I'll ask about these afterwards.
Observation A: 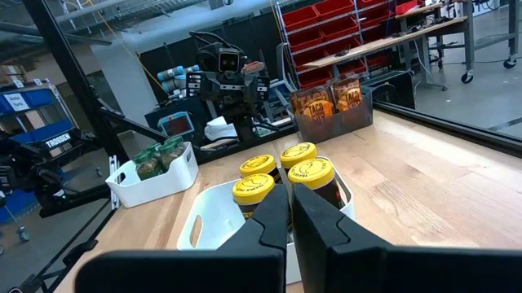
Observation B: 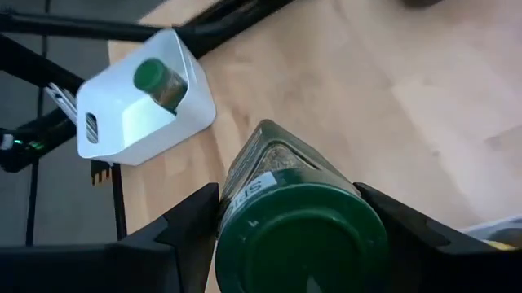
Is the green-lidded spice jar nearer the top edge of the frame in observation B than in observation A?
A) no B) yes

B

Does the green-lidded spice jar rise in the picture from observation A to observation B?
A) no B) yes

B

